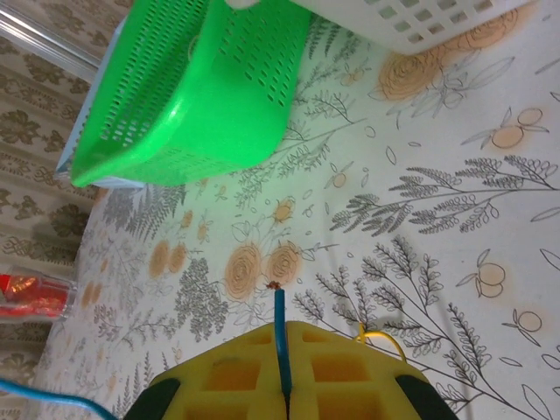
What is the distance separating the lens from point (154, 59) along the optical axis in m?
0.412

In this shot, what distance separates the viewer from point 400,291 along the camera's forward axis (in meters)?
0.158

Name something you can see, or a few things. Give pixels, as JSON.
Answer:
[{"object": "thin blue cord", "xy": [279, 306]}]

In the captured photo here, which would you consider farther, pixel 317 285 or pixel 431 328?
pixel 317 285

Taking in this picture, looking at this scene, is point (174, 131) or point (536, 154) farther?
point (174, 131)

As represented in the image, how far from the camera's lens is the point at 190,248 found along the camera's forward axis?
0.314m

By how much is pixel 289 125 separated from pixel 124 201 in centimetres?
34.4

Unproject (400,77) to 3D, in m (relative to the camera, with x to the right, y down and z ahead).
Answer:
(0.069, -0.078, 0.200)

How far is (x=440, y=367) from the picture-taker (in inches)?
5.31

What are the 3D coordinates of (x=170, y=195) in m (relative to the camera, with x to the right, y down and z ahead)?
(-0.128, -0.016, 0.390)

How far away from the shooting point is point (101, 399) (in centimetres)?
34.4

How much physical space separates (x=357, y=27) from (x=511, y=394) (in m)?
0.166

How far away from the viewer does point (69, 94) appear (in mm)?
703

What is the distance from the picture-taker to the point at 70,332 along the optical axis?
48.9 cm

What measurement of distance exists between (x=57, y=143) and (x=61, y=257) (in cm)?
22.9

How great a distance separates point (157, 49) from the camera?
0.415 m

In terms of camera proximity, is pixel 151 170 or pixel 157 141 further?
pixel 151 170

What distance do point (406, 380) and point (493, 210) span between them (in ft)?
0.347
